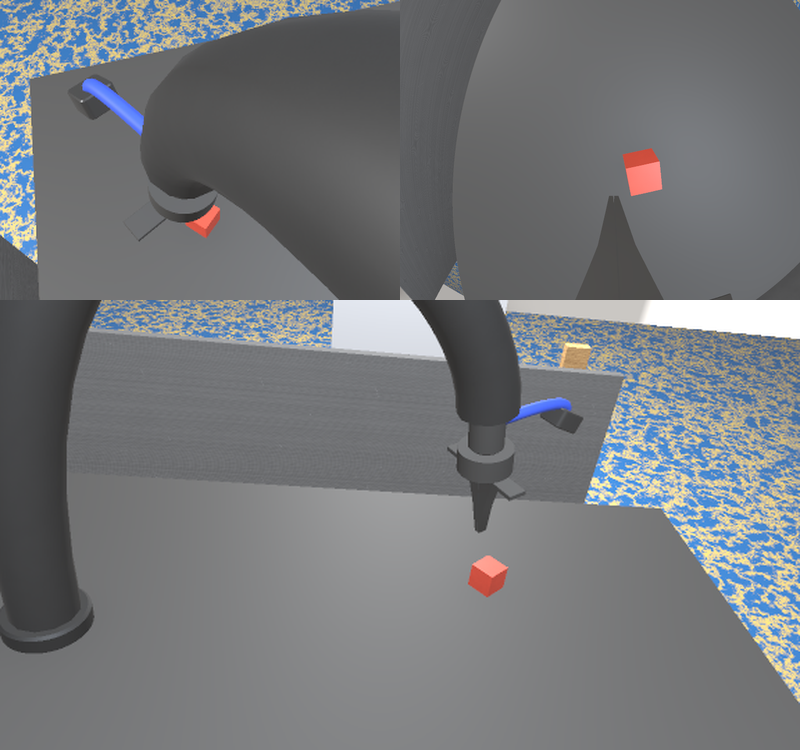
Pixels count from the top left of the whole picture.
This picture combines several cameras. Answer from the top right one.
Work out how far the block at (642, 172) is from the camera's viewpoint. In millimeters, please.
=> 178
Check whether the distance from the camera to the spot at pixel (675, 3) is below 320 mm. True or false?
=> true
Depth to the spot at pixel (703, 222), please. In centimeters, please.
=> 24.9
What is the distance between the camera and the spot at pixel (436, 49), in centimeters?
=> 32.6
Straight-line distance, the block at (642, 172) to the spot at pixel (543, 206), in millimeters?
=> 138
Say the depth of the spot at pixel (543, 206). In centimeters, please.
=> 23.7
